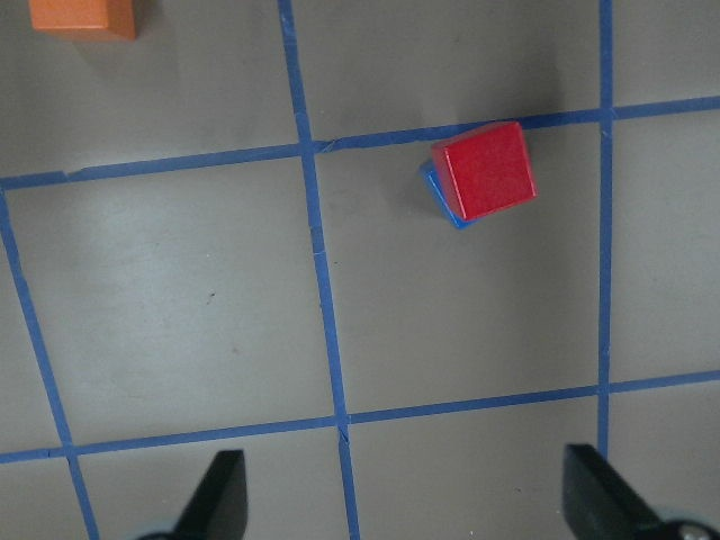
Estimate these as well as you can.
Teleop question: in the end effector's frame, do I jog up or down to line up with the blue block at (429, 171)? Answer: up
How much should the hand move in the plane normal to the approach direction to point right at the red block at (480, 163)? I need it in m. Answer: 0.061 right / 0.105 up
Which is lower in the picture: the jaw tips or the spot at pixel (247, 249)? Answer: the jaw tips
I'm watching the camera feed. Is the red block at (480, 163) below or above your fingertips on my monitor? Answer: above
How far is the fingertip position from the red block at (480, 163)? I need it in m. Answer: 0.214
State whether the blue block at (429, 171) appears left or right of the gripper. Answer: right
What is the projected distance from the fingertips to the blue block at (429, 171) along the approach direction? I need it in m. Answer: 0.234
